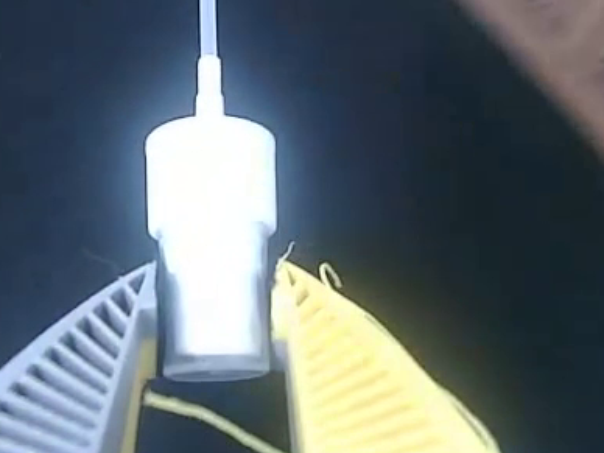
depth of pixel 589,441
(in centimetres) 15.3 centimetres
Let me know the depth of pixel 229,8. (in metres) 0.198 metres
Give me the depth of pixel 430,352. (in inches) 6.3 inches
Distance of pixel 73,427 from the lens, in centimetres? 9.0 centimetres
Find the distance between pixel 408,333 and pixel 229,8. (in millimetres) 103 millimetres
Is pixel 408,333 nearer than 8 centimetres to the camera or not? No
